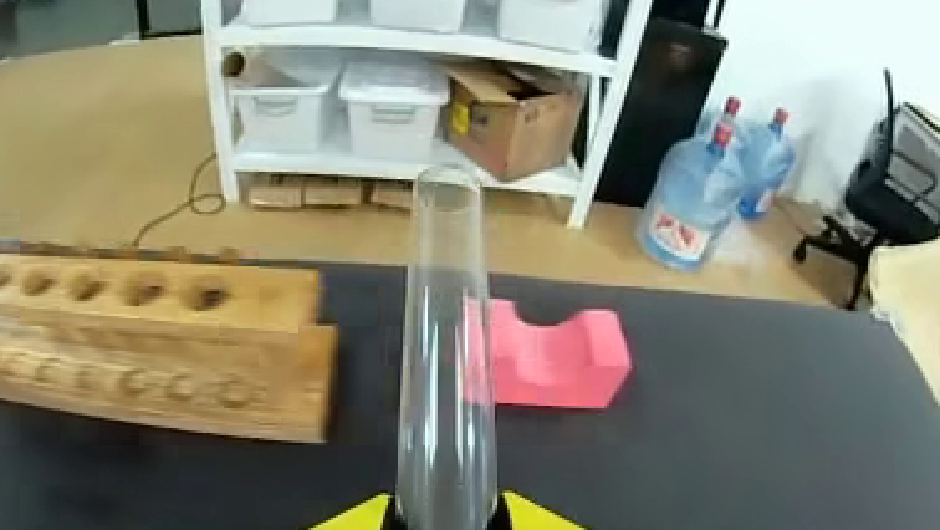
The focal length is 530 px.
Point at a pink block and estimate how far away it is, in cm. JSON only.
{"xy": [548, 359], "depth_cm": 28.1}
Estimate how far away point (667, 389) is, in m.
0.308
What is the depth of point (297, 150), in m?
1.488
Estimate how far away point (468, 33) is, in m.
1.244
